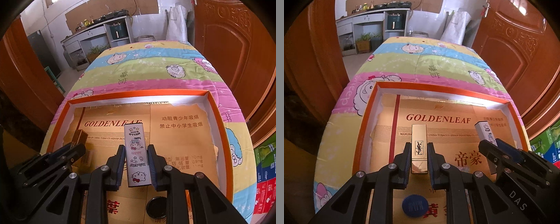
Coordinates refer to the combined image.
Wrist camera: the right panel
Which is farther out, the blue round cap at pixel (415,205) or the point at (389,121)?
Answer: The point at (389,121).
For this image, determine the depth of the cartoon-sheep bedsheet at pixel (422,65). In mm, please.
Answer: About 267 millimeters.
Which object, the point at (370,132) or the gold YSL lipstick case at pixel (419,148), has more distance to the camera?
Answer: The point at (370,132).
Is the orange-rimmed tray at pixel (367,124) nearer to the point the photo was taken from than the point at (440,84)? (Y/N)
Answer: Y.
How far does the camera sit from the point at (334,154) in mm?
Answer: About 117 millimeters.
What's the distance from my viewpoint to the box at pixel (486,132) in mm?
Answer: About 128 millimeters.
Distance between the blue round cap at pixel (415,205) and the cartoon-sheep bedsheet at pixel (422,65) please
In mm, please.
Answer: About 298 millimeters.
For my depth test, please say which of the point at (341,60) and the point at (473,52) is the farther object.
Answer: The point at (473,52).
